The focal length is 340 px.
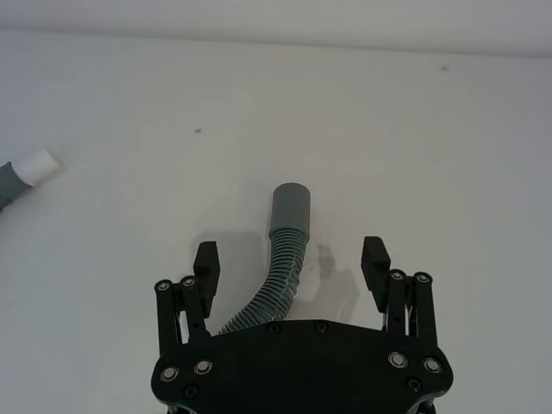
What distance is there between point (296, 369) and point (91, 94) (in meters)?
0.34

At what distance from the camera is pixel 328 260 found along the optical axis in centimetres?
23.5

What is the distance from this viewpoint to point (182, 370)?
10.2cm

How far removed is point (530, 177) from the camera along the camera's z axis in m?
0.27

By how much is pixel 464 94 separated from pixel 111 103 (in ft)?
1.12

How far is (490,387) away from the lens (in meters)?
0.18

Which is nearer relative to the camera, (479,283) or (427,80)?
(479,283)

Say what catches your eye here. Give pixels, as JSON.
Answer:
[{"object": "ribbed elbow", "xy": [280, 277]}, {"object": "plain cuff", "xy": [291, 207]}]

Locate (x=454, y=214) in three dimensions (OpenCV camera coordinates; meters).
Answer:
(0.133, 0.006, 0.252)

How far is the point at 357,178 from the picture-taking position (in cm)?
27.2

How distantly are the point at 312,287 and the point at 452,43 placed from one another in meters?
0.31

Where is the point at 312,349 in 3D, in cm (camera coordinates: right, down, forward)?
(1.1, 4.5, 10.7)

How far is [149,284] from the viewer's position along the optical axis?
22.8 centimetres

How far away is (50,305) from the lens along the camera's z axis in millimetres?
222

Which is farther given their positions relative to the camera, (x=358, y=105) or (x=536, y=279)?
(x=358, y=105)

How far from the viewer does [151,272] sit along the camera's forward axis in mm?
233

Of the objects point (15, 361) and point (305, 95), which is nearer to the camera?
point (15, 361)

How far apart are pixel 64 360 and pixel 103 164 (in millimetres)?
154
